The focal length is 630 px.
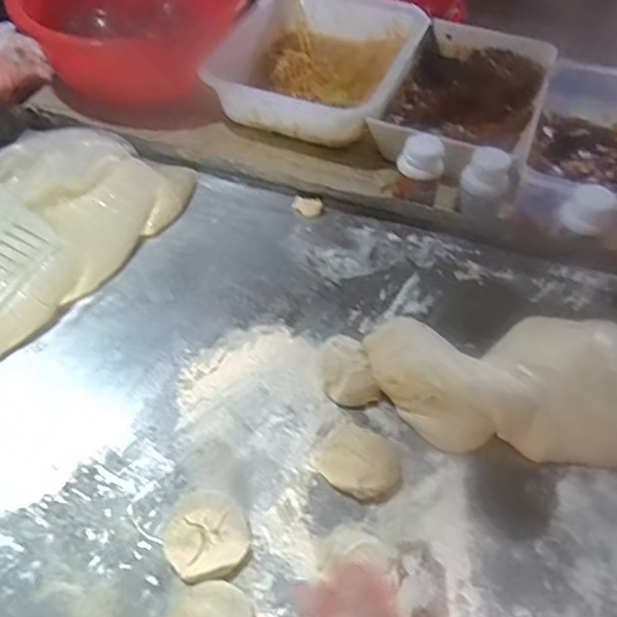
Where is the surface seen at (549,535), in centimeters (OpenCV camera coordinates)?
(19.3, 18.2, 51.1)

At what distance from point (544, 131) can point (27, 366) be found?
715 millimetres

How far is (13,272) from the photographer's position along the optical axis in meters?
0.617

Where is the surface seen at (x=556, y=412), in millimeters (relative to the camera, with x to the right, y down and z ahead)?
(212, 89, 547)

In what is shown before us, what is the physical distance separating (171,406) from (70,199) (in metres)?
0.261

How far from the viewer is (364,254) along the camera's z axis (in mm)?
687

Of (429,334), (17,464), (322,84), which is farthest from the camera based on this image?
(322,84)

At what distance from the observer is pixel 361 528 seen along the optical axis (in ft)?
1.646

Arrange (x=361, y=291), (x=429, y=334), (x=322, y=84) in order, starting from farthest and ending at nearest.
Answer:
(x=322, y=84)
(x=361, y=291)
(x=429, y=334)

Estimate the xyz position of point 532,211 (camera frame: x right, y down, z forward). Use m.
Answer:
(0.259, -0.113, 0.741)

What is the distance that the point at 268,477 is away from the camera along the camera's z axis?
53.0 cm

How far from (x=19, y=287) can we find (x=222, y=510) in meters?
0.305

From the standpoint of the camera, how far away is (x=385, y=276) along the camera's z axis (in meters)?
0.669

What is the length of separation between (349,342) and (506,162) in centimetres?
26.7

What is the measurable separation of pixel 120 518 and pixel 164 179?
38.2 cm

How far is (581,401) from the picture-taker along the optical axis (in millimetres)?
554

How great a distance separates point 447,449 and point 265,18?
698mm

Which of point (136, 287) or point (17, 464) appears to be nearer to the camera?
point (17, 464)

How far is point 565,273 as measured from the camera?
0.671 meters

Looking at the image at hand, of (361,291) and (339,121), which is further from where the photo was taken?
(339,121)

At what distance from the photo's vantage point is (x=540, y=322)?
0.609 metres

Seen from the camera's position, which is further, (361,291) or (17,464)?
(361,291)

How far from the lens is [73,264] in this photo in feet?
2.126
